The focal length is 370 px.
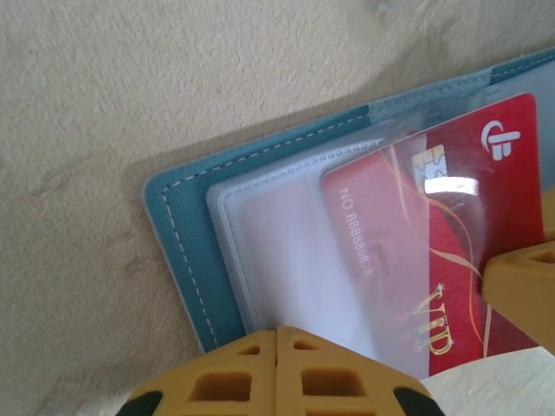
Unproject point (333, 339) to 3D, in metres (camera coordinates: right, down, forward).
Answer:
(0.015, 0.035, 0.101)

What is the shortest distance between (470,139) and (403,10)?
37 mm

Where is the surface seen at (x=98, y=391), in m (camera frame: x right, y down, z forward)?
(-0.042, 0.043, 0.086)

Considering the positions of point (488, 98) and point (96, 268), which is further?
point (488, 98)

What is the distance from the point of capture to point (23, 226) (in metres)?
0.069

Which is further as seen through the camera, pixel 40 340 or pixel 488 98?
pixel 488 98

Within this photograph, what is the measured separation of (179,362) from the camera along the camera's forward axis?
0.094 meters

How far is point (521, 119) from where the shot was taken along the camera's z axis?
90mm

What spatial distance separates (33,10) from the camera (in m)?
0.061

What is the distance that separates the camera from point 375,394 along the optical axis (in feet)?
0.204

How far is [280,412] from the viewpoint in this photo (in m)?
0.058

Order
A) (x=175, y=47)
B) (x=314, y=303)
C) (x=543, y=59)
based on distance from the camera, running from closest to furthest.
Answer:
(x=175, y=47)
(x=314, y=303)
(x=543, y=59)

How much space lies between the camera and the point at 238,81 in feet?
0.264

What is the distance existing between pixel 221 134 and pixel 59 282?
46mm

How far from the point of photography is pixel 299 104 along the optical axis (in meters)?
0.089

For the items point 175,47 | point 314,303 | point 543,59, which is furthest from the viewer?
point 543,59

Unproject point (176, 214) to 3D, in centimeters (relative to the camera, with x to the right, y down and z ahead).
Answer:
(-2.2, 0.1, 8.0)

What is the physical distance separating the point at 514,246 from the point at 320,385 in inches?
2.84

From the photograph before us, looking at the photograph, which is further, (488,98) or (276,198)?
(488,98)

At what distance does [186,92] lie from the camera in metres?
0.076

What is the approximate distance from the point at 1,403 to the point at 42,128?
5.9cm

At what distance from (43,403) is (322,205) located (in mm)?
77
